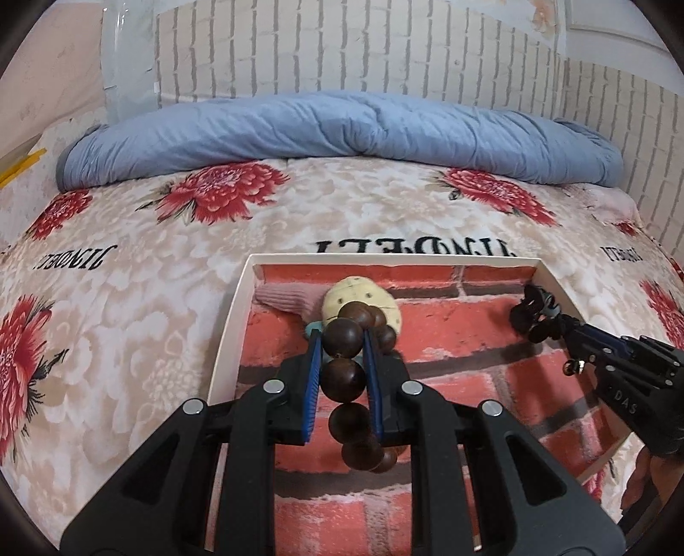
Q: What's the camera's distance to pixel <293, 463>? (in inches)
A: The camera is 5.1 in from pixel <293, 463>.
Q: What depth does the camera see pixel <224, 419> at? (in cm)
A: It's 6.3 cm away.
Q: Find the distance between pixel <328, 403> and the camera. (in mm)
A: Somewhere near 162 mm.
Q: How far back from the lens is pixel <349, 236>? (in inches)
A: Pixel <349, 236> sits about 12.6 in away.
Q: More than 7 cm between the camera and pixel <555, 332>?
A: yes
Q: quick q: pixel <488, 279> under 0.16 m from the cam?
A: no
